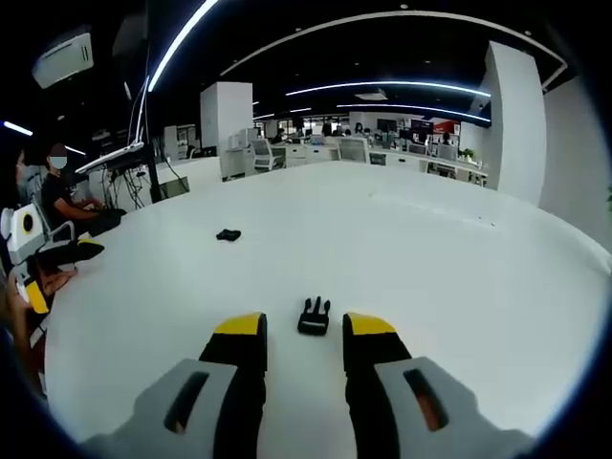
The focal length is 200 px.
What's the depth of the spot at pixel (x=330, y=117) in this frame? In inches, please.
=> 195 inches or so.
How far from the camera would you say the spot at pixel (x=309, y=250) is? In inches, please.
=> About 10 inches.
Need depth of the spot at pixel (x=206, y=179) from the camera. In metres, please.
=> It's roughly 1.91 metres from the lens.
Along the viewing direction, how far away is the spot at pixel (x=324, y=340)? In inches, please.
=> It's roughly 5 inches from the lens.
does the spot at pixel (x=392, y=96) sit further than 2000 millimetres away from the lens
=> yes
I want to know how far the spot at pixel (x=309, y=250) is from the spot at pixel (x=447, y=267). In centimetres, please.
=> 19 centimetres
